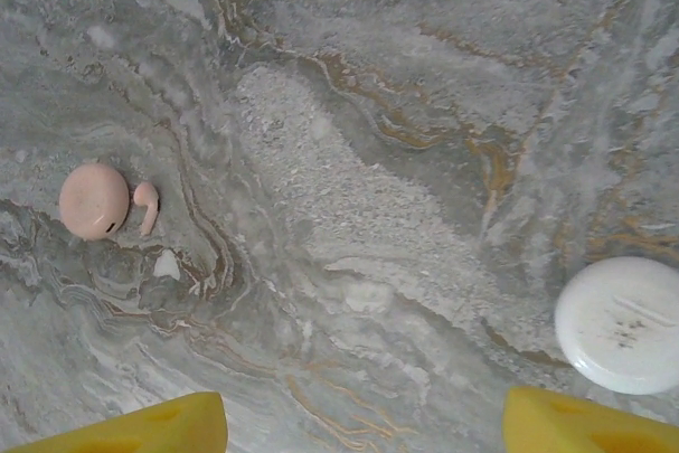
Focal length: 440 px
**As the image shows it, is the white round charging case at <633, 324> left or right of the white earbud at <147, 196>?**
right

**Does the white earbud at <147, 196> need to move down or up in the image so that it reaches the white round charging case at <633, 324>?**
down

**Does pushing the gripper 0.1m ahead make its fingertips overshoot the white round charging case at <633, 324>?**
Yes

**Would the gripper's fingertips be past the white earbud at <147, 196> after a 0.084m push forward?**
No

